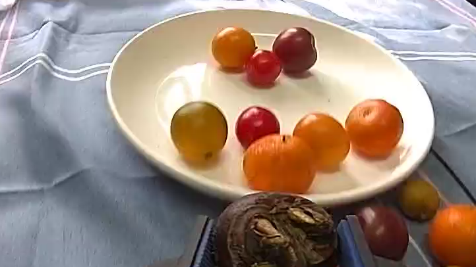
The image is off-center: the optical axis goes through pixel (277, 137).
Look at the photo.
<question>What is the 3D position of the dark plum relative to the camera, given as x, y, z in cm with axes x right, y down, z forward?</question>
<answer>(1.7, -7.1, 35.4)</answer>
